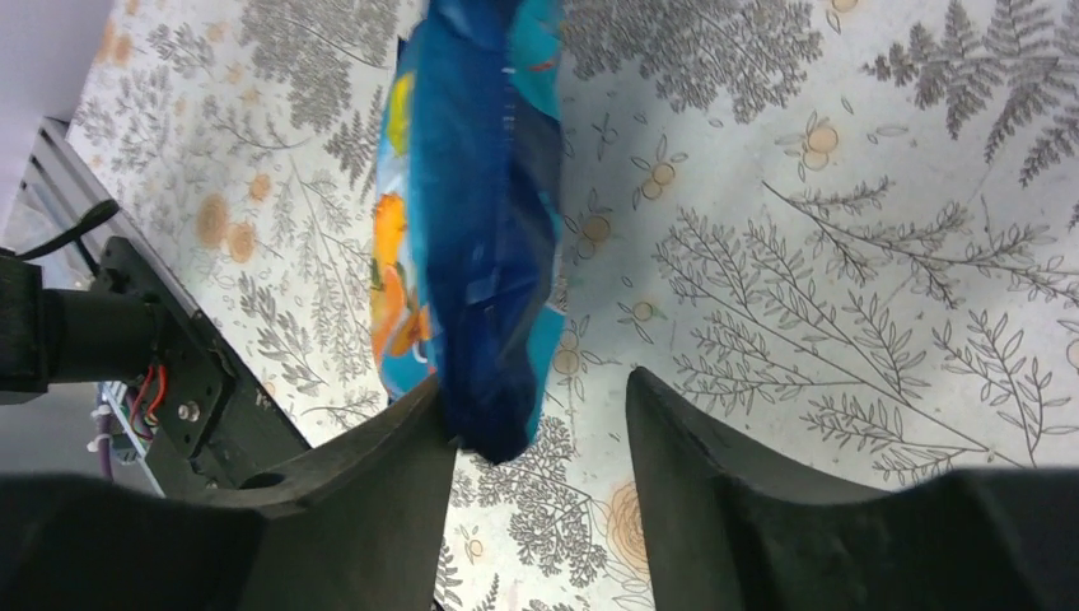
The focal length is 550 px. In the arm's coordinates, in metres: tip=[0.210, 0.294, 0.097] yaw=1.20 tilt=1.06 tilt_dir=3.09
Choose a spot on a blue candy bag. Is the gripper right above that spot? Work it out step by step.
Blue candy bag: pixel (466, 315)
Spot straight below the gripper: (541, 379)
Error right in the picture ≈ 0.000 m
Error up in the picture ≈ 0.015 m
Picture right, in the arm's axes = (cos(yaw), sin(yaw)) = (cos(1.20), sin(1.20)) = (0.362, 0.932)
Picture up, in the arm's axes = (-sin(yaw), cos(yaw)) = (-0.932, 0.362)
Move = error right × picture right + error up × picture up = 0.000 × (0.362, 0.932) + 0.015 × (-0.932, 0.362) = (-0.014, 0.005) m
New position = tip + move = (0.210, 0.294) + (-0.014, 0.005) = (0.196, 0.299) m
Distance to move = √((-0.014)² + 0.005²) = 0.015 m
Lined up (within 0.02 m)? 0.015 < 0.02, so yes
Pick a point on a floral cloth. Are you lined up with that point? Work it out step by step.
Floral cloth: pixel (822, 145)
Spot straight below the gripper: (541, 379)
Error right in the picture ≈ 0.067 m
Error up in the picture ≈ 0.085 m
Picture right, in the arm's axes = (cos(yaw), sin(yaw)) = (cos(1.20), sin(1.20)) = (0.362, 0.932)
Picture up, in the arm's axes = (-sin(yaw), cos(yaw)) = (-0.932, 0.362)
Move = error right × picture right + error up × picture up = 0.067 × (0.362, 0.932) + 0.085 × (-0.932, 0.362) = (-0.055, 0.093) m
New position = tip + move = (0.210, 0.294) + (-0.055, 0.093) = (0.155, 0.387) m
Distance to move = √((-0.055)² + 0.093²) = 0.108 m
Lined up (within 0.02 m)? 0.108 ≥ 0.02, so no
